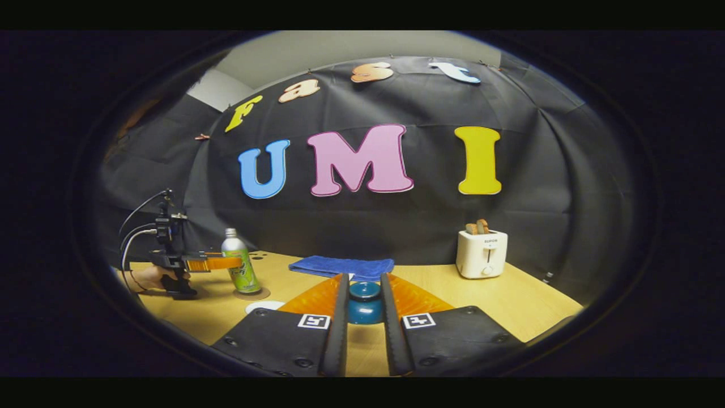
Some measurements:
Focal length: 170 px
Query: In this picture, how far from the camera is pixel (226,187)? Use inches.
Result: The camera is 28.9 in from pixel (226,187).
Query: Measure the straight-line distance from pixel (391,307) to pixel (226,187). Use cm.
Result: They're about 107.9 cm apart.
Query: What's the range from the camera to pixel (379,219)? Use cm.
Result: Maybe 57.4 cm.
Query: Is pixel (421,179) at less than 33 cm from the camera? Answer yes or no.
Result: no
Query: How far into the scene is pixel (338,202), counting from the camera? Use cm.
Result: Depth: 59.8 cm.
